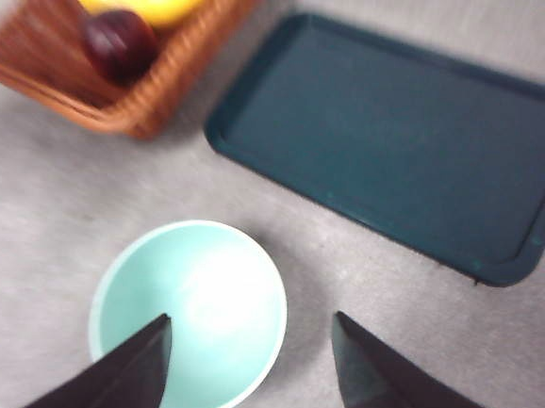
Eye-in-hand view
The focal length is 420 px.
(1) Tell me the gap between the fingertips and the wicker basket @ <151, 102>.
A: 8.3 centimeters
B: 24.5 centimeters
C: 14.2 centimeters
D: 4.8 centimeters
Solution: B
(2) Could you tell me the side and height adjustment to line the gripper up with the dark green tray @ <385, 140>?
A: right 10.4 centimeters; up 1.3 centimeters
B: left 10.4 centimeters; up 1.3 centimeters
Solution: A
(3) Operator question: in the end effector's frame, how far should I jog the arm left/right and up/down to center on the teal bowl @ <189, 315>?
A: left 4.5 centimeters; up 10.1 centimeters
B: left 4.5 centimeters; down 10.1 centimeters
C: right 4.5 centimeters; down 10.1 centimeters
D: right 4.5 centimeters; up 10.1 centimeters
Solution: B
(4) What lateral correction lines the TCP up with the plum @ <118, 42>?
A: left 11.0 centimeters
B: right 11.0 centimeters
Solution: A
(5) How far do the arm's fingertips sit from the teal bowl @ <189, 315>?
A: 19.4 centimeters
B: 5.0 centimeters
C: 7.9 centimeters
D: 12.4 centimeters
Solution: A
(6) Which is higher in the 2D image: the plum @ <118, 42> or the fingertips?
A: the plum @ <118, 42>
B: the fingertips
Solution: A
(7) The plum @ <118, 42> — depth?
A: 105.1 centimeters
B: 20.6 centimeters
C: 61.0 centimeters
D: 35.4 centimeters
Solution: D
